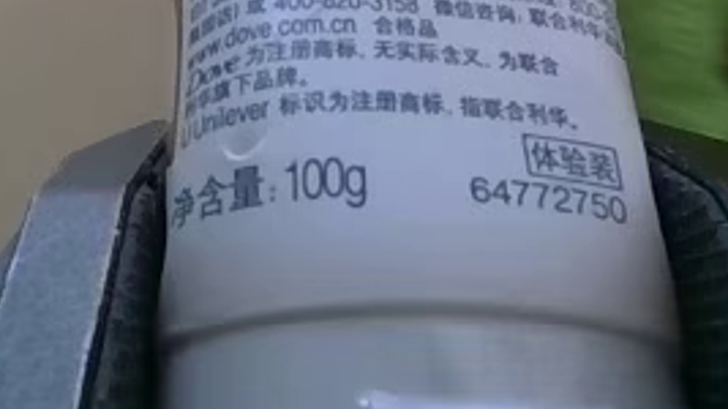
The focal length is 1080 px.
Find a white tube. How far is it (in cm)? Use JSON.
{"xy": [423, 385], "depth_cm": 6.7}
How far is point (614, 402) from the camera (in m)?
0.069
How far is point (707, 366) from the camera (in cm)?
7.3
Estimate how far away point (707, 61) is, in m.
0.121
